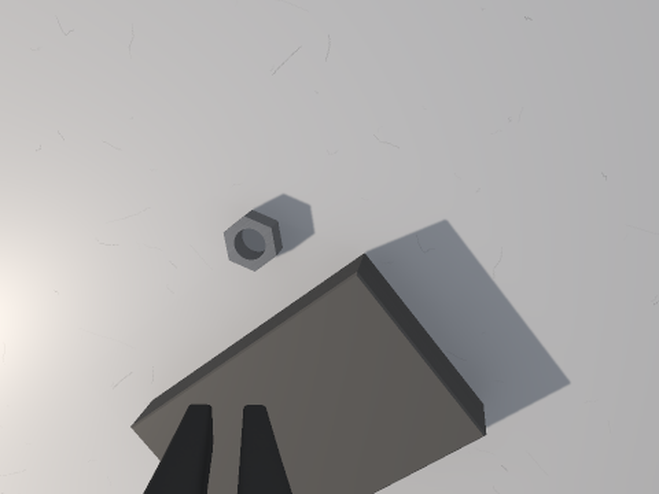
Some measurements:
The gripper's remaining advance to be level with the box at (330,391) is 6.9 cm.
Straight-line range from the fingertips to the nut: 10.5 cm.
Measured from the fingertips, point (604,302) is 15.0 cm away.
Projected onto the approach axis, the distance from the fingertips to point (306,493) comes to 6.1 cm.
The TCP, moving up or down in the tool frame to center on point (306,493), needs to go 10.2 cm down.
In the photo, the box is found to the right of the gripper.
